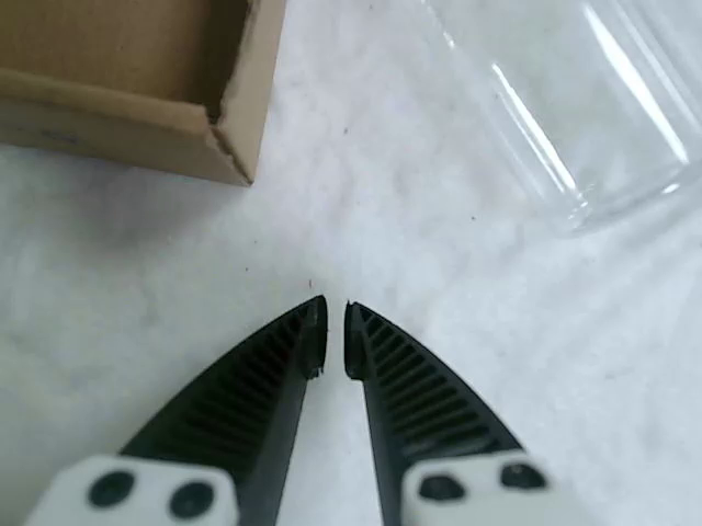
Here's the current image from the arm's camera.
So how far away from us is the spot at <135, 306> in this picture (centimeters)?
roughly 17.0 cm
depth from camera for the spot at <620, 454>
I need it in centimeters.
roughly 18.5 cm
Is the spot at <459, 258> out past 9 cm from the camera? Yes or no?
yes
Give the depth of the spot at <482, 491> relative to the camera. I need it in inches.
roughly 3.0 in
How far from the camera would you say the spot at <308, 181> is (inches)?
roughly 7.0 in
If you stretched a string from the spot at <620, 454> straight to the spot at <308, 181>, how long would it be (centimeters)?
roughly 15.3 cm
